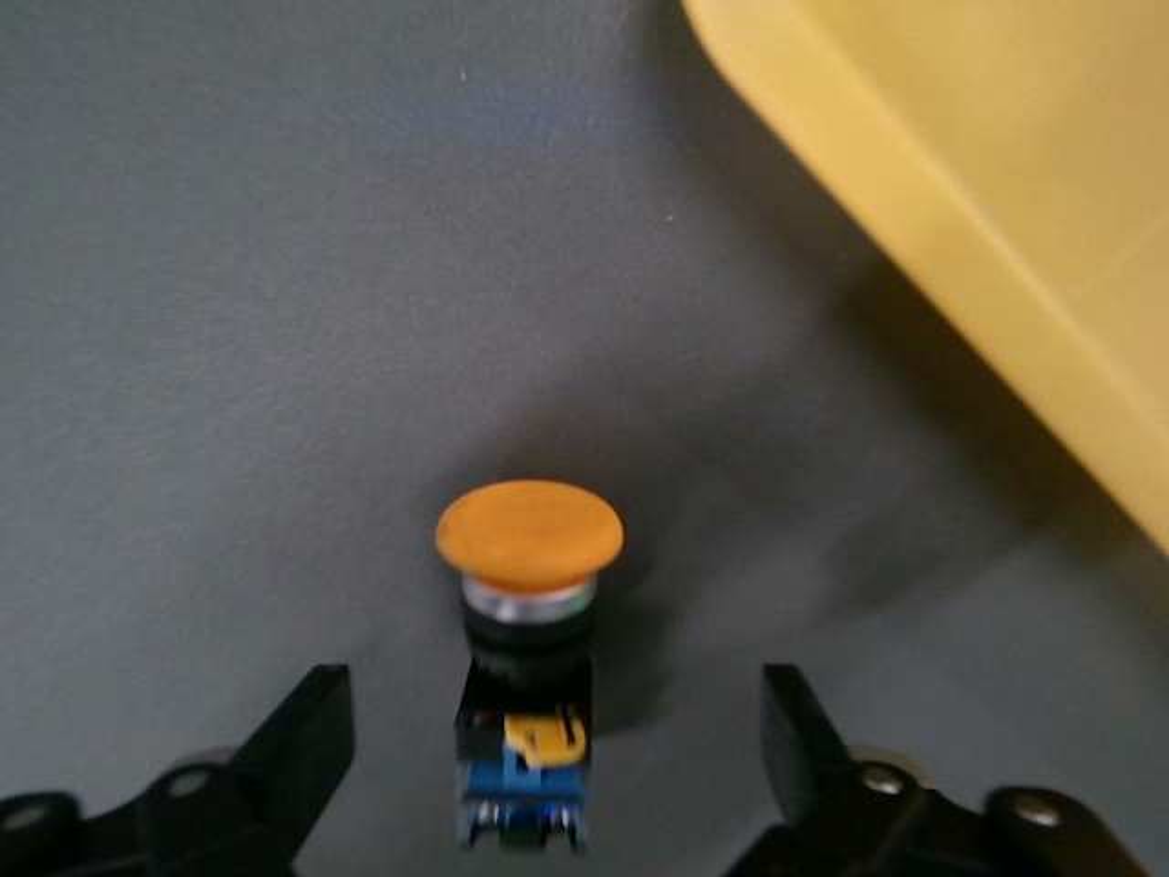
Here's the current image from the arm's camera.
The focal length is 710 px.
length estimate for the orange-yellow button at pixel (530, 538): 3.8 cm.
